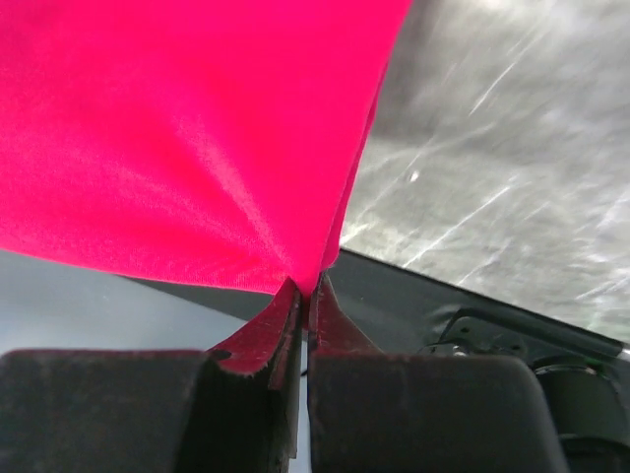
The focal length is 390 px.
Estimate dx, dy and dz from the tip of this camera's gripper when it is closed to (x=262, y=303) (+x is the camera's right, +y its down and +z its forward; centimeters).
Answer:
(-4.8, 4.2, 19.4)

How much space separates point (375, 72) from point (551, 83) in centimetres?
8.8

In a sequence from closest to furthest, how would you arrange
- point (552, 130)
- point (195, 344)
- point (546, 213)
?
point (552, 130)
point (546, 213)
point (195, 344)

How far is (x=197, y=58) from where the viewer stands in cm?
20.8

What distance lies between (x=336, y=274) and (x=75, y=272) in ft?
0.940

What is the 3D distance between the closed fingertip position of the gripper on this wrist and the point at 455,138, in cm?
13.0

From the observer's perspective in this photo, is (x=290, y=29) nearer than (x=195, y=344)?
Yes

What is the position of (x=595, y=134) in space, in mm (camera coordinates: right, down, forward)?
(142, -52, 200)

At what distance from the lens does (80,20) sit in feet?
0.698

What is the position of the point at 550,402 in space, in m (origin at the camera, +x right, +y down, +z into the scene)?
(0.153, 0.113, 0.257)

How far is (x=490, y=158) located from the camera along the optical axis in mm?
221

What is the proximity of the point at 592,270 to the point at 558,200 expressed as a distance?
0.060 metres

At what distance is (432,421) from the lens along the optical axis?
0.030 meters

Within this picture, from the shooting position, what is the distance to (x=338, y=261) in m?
0.295

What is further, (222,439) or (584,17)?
(584,17)

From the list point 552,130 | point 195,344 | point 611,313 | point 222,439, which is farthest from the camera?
point 195,344

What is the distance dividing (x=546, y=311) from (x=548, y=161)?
0.119 m

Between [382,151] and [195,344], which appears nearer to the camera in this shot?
[382,151]

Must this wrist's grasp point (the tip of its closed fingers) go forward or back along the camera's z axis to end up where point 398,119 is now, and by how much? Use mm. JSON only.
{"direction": "forward", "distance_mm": 72}

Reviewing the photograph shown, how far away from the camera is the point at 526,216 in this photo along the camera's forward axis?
236 mm

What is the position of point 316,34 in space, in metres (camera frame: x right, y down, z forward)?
(-0.003, -0.102, 0.197)

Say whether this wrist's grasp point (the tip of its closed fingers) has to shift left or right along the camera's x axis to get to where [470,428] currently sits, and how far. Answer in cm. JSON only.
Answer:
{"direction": "right", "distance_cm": 1.6}

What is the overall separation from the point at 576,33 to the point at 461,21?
2.05 inches

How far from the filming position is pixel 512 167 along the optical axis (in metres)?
0.221

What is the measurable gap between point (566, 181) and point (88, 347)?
1.665 feet

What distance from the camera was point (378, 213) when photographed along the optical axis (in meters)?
0.262

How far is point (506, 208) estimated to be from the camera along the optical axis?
0.237 metres
